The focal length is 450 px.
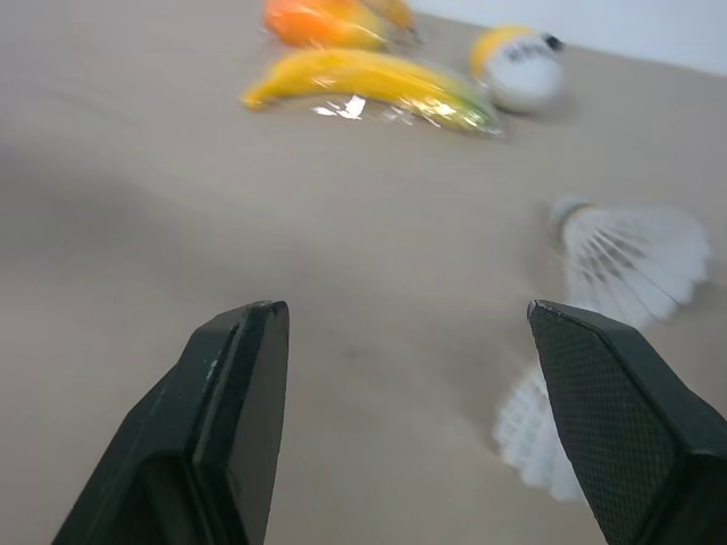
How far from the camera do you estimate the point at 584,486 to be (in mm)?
77

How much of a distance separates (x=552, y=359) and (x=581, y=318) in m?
0.014

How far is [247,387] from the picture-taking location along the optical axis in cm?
6.6

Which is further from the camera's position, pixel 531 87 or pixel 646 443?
pixel 531 87

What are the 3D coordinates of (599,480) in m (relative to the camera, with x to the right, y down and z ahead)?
(0.039, 0.035, 0.072)

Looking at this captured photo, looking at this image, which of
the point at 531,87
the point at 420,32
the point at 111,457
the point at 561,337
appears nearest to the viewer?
the point at 111,457

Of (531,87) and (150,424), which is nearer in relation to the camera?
(150,424)

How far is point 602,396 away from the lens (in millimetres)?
72

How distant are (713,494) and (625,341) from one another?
2.5 cm

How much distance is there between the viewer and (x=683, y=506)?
5.9cm

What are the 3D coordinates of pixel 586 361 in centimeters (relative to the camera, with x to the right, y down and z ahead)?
(4.0, 1.6, 7.8)

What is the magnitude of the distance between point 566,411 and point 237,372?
0.062 meters

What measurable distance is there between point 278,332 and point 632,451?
6.4 cm

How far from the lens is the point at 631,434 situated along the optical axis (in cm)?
6.5

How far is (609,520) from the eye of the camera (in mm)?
70

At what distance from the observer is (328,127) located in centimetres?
35.1

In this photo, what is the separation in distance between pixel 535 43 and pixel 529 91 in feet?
0.141

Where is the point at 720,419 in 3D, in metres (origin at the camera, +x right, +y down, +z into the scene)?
(0.050, 0.021, 0.061)

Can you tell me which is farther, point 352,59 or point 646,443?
point 352,59

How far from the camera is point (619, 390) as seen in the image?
0.068 metres

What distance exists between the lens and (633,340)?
75 millimetres

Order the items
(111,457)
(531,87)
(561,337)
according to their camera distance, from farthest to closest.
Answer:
1. (531,87)
2. (561,337)
3. (111,457)

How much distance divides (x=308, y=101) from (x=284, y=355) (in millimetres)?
324
